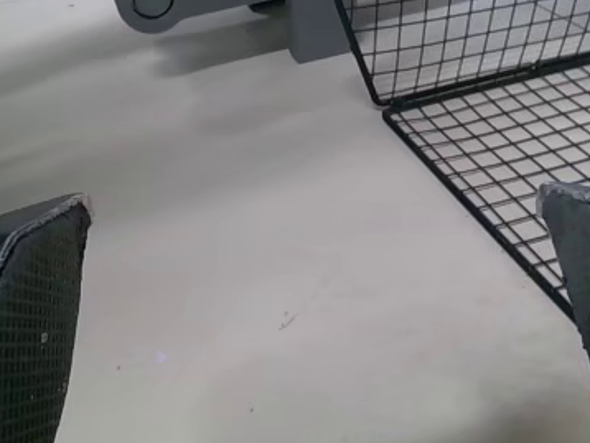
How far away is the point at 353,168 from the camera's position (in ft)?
1.005

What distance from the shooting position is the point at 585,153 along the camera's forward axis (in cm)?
30.5

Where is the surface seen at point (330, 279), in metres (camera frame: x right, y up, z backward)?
(0.013, -0.022, -0.248)

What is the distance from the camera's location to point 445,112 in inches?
13.50

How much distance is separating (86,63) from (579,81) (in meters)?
0.302

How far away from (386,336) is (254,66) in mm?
231

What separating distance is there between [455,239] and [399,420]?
9.1 cm

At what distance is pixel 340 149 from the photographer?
0.321m

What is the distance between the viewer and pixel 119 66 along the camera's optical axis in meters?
0.416

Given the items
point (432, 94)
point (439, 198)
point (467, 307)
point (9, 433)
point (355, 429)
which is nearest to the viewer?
point (9, 433)

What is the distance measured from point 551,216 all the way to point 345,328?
13.1cm

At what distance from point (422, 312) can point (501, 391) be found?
40mm

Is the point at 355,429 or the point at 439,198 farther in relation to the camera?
the point at 439,198

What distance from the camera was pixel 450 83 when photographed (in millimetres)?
359

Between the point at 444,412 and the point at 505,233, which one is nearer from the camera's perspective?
the point at 444,412

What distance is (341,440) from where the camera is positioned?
19.2 centimetres

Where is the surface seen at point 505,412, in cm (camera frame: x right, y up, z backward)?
(6.2, -5.6, -19.8)

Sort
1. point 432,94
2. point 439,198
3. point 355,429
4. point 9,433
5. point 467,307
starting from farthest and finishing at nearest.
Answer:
point 432,94 → point 439,198 → point 467,307 → point 355,429 → point 9,433

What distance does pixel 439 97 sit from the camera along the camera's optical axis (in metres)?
0.351

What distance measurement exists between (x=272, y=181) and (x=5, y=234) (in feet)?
0.749

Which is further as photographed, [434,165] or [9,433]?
[434,165]

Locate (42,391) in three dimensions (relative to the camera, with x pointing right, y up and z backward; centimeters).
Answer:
(-3.1, -2.1, -7.7)

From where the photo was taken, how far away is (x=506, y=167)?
300 millimetres
